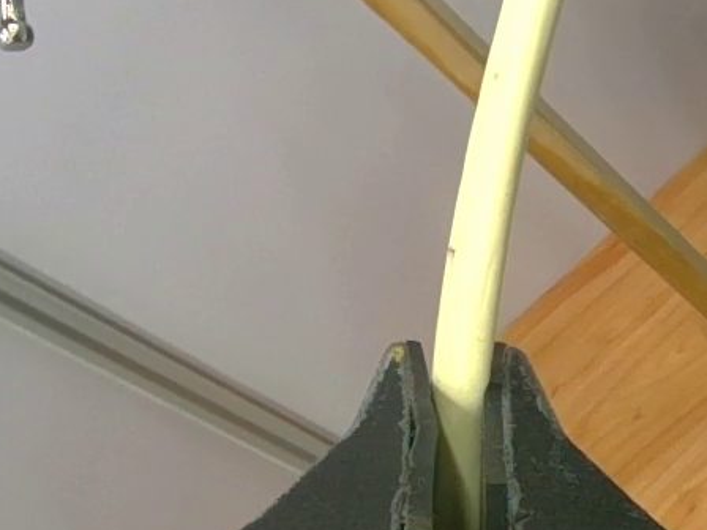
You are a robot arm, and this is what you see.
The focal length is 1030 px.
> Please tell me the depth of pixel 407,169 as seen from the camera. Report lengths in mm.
778 mm
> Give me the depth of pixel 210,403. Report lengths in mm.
832 mm
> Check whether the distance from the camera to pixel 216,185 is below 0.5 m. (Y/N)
N
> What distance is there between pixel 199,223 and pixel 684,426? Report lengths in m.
0.379 m
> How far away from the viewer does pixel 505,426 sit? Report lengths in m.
0.108 m
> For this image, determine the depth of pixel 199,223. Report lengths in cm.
77.1 cm
